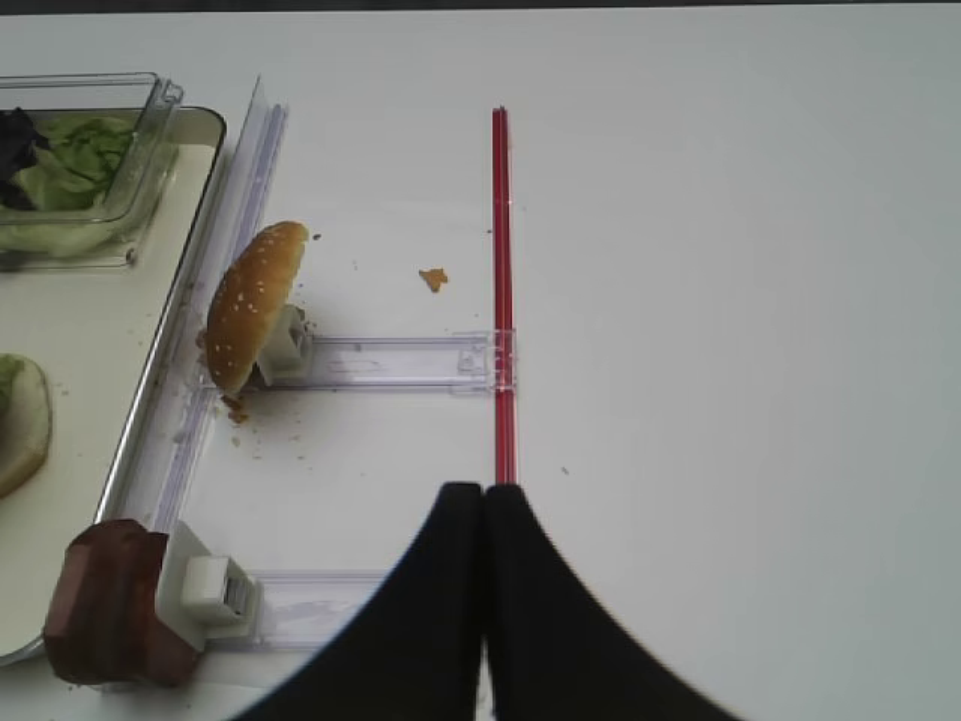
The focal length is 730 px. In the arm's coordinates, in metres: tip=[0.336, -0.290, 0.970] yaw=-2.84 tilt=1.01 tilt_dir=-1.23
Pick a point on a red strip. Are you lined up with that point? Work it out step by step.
Red strip: at (503, 287)
Where the gripper would land if lowered vertically: below the picture
Error right in the picture ≈ 0.000 m
Error up in the picture ≈ 0.241 m
Picture right, in the arm's axes = (cos(yaw), sin(yaw)) = (cos(-2.84), sin(-2.84)) = (-0.955, -0.297)
Picture up, in the arm's axes = (-sin(yaw), cos(yaw)) = (0.297, -0.955)
Move = error right × picture right + error up × picture up = 0.000 × (-0.955, -0.297) + 0.241 × (0.297, -0.955) = (0.072, -0.230) m
New position = tip + move = (0.336, -0.290) + (0.072, -0.230) = (0.408, -0.520) m
Length of the move = √(0.072² + (-0.230)²) = 0.241 m
Lined up (within 0.02 m)? 0.241 ≥ 0.02, so no
